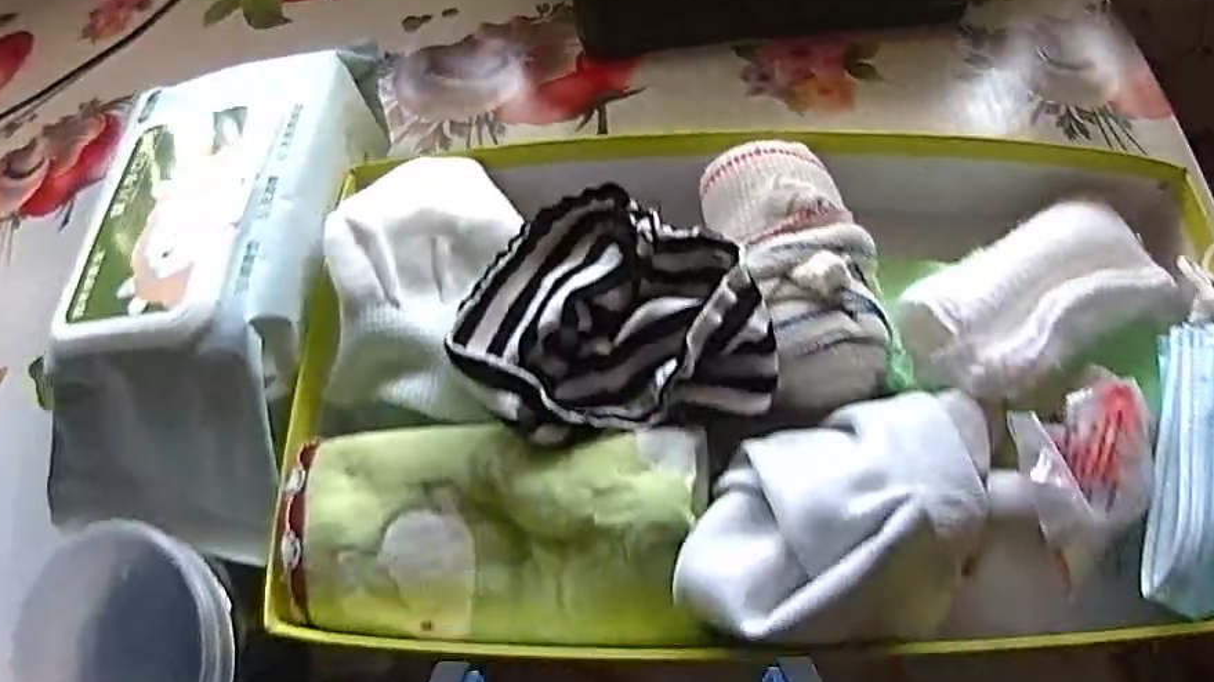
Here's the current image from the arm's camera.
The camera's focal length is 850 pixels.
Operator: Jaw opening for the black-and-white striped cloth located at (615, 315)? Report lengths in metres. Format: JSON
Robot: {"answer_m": 0.076}
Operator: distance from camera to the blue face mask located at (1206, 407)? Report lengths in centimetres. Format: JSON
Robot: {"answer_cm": 18.8}
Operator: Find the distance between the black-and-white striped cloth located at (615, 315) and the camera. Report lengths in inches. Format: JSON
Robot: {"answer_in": 8.4}
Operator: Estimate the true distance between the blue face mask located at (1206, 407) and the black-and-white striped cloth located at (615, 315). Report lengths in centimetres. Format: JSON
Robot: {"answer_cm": 16.2}
